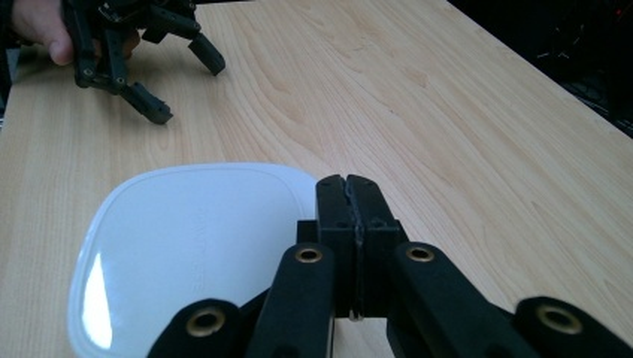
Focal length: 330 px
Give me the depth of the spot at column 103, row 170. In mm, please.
The spot at column 103, row 170 sits about 268 millimetres away.

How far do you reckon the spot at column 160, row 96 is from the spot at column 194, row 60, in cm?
Somewhere around 7.0 centimetres.

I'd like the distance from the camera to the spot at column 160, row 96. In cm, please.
About 33.2 centimetres from the camera.

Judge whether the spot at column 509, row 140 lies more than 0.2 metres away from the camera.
yes

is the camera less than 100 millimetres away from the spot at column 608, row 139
no

